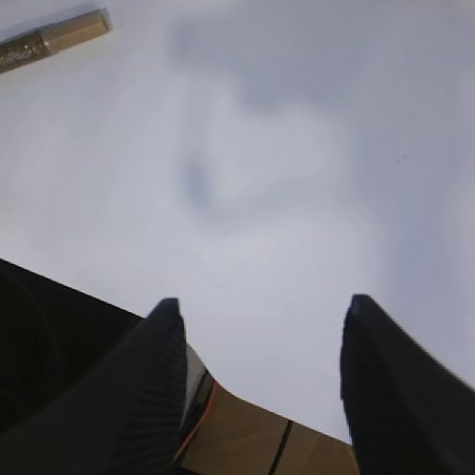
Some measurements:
Input: Sideways and up-down adjustment to point the claw at the glittery gold glue pen (metres)? Count right and down as positive.
Output: [-0.112, -0.036]
Input: In this picture, how far from the camera is the glittery gold glue pen (metres)?
Output: 0.269
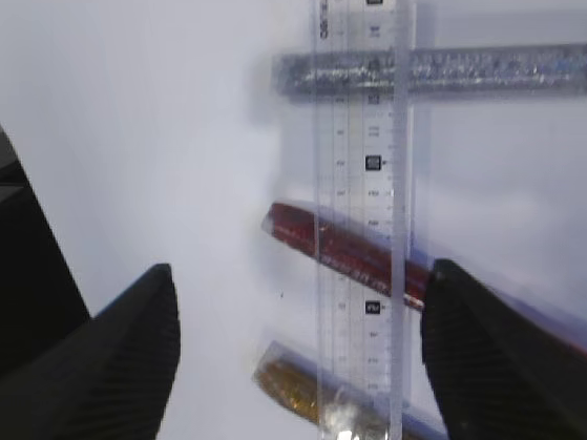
Input: Sideways and up-down adjustment to point the claw at the silver glitter glue pen (metres)? Count right and down as positive.
Output: [0.083, -0.036]
Input: In this picture, how far from the camera is the silver glitter glue pen (metres)?
Output: 0.155
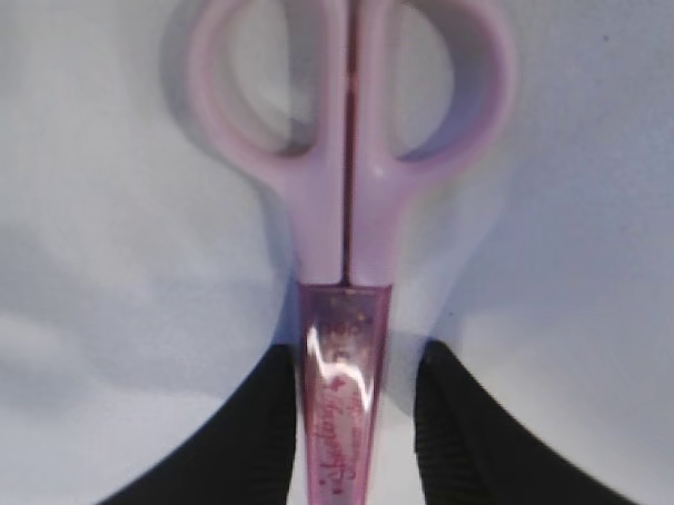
Input: Sideways and up-down adjustment to point the claw at the pink scissors (metres)? Use signs: + is right and down.
Output: [-0.001, -0.042]
Input: In this picture, how far from the camera is the pink scissors (metres)?
Output: 0.096
